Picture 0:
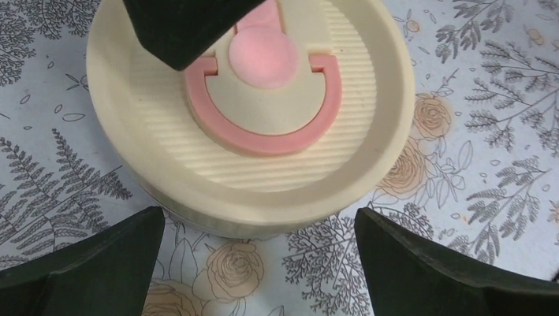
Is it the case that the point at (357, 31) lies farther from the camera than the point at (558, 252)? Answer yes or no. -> no
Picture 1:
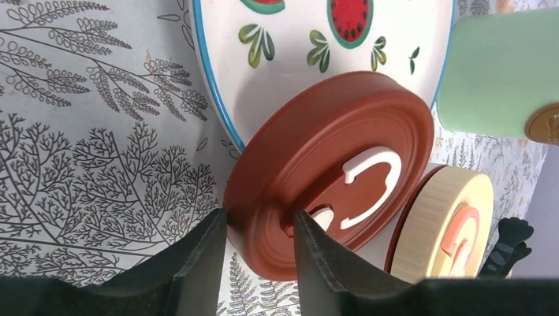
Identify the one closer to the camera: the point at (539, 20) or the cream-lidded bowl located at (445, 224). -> That would be the cream-lidded bowl located at (445, 224).
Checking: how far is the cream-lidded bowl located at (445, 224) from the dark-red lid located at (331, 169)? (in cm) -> I'd say 9 cm.
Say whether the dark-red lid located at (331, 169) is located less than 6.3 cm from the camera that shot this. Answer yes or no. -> no
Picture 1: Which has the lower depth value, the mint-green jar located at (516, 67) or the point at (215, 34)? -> The point at (215, 34) is closer.
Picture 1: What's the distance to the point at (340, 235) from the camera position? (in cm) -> The point at (340, 235) sits about 18 cm away.
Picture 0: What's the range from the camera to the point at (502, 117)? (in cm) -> 22 cm.
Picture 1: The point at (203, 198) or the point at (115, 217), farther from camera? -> The point at (203, 198), by depth.
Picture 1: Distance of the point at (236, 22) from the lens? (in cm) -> I'd estimate 14 cm.
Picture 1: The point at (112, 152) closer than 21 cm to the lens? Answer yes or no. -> yes
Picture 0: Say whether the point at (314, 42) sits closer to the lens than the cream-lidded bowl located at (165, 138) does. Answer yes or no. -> no
